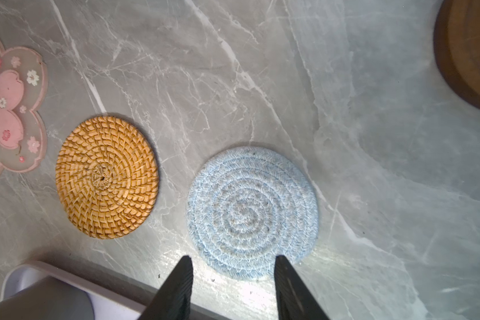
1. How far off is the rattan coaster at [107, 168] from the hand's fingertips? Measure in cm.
15.3cm
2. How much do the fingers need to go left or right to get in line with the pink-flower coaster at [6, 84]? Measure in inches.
9.5in left
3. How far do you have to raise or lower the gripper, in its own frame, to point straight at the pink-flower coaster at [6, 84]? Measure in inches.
2.4in up
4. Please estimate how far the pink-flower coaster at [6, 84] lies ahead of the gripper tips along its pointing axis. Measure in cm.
14.8cm
